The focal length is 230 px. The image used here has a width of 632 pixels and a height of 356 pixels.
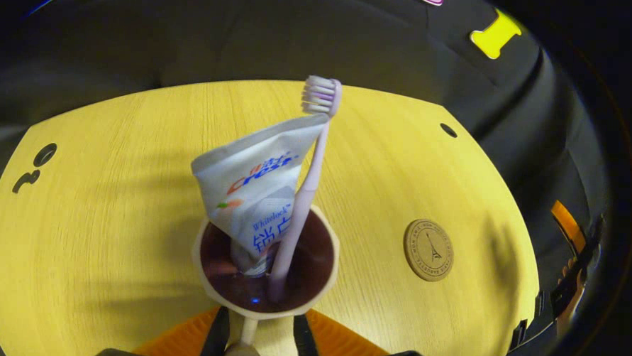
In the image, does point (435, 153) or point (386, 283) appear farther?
point (435, 153)

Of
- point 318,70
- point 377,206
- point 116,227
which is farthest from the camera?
point 318,70

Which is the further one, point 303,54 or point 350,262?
point 303,54

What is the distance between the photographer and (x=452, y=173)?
40.3 cm

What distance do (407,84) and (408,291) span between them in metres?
0.48

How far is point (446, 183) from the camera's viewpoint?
1.227 ft

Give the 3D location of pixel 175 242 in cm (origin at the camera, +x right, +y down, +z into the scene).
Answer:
(-13.2, 6.7, 17.7)

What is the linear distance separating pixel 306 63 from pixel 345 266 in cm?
36.0

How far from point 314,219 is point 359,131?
0.28 m

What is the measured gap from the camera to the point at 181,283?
155 millimetres

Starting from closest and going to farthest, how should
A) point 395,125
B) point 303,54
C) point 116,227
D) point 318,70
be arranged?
point 116,227 < point 303,54 < point 318,70 < point 395,125

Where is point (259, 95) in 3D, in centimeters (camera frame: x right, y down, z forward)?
(-8.9, -16.3, 36.1)

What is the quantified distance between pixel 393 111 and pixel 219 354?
1.736 feet

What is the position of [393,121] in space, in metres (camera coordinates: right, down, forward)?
(0.161, -0.132, 0.438)

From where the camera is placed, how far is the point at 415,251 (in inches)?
10.12

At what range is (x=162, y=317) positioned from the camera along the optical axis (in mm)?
127

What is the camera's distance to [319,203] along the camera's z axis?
0.26m

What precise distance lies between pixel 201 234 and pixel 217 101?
29.9cm

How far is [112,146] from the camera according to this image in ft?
0.71

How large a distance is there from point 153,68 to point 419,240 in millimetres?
477

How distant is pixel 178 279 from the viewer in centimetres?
15.6

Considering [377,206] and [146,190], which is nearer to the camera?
[146,190]

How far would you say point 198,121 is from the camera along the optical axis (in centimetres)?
28.5
